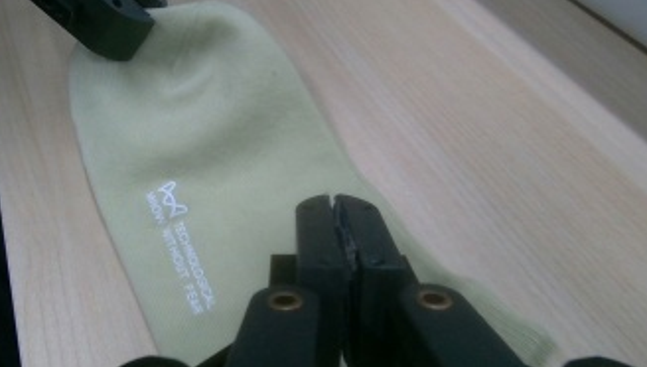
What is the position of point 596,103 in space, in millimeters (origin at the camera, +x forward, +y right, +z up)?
(161, 97, 28)

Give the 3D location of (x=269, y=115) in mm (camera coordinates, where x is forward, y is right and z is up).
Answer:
(159, -20, 25)

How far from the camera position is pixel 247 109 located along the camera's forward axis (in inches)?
6.33

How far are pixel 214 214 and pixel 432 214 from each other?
0.07 metres

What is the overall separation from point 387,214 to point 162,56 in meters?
0.10

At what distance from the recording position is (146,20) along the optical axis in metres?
0.14

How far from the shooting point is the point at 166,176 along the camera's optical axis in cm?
14.7

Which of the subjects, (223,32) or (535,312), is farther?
(223,32)

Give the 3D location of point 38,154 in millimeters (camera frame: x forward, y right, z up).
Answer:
(153, -106, 11)

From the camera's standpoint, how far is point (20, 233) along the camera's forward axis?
0.14 metres

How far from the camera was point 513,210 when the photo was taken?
138 mm

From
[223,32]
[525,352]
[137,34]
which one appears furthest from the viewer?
[223,32]

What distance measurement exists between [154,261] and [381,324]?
0.285 feet

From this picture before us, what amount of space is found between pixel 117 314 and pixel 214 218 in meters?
0.04

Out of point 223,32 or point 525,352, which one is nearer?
point 525,352

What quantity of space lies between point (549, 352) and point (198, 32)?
156 mm

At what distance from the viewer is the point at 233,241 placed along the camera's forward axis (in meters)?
0.13

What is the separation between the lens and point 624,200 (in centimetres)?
14.0

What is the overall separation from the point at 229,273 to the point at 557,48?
0.15 m

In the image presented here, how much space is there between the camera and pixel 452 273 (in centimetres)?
12.7

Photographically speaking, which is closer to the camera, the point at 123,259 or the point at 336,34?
the point at 123,259

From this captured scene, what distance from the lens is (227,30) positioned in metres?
0.17

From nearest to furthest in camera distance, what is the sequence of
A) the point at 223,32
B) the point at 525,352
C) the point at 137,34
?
the point at 525,352 → the point at 137,34 → the point at 223,32
